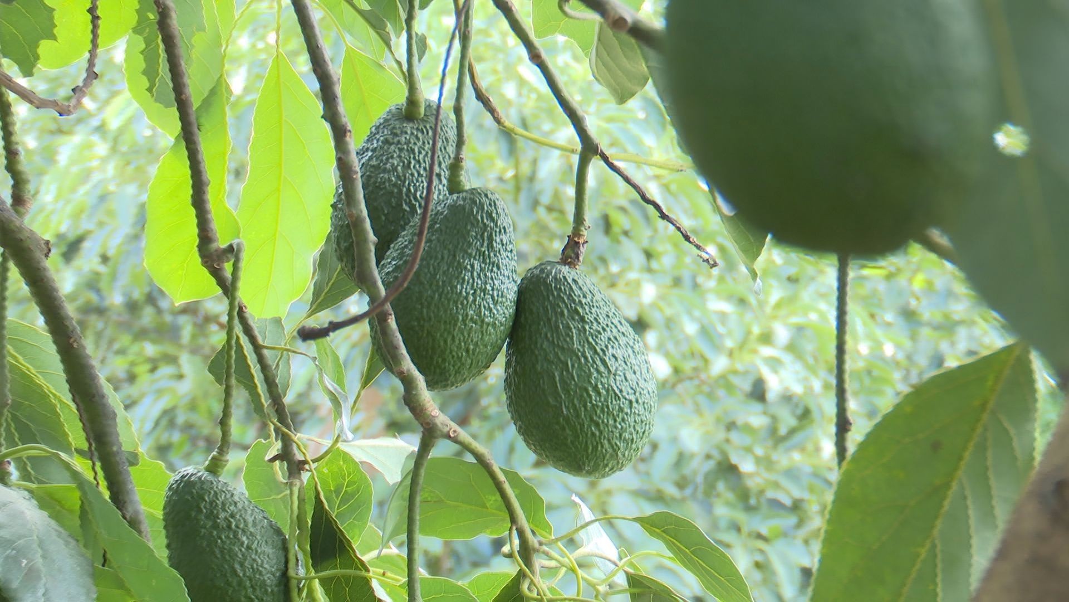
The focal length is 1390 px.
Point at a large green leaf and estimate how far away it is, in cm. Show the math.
Pixel: (284, 191)
Endpoints: (274, 315), (284, 56)
Span in the image = √((284 − 274)² + (315 − 56)²) = 259 px
Actual span ≈ 14.6 cm
Depth = focal length × actual span ÷ span in the image = 1390 × 14.6 ÷ 259 = 78.4 cm
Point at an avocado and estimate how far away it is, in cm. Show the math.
Pixel: (577, 375)
Endpoints: (543, 261), (607, 476)
Span in the image = √((607 − 543)² + (476 − 261)²) = 224 px
Actual span ≈ 10.2 cm
Depth = focal length × actual span ÷ span in the image = 1390 × 10.2 ÷ 224 = 63.3 cm
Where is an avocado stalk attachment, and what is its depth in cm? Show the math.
Pixel: (578, 214)
Endpoints: (572, 267), (586, 152)
Span in the image = √((586 − 572)² + (267 − 152)²) = 116 px
Actual span ≈ 5.5 cm
Depth = focal length × actual span ÷ span in the image = 1390 × 5.5 ÷ 116 = 65.9 cm
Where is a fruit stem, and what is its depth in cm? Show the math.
Pixel: (227, 369)
Endpoints: (219, 476), (239, 240)
Span in the image = √((239 − 219)² + (476 − 240)²) = 237 px
Actual span ≈ 10.4 cm
Depth = focal length × actual span ÷ span in the image = 1390 × 10.4 ÷ 237 = 61.0 cm
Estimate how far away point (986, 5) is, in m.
0.345
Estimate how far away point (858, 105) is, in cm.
34.6
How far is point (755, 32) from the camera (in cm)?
34.7
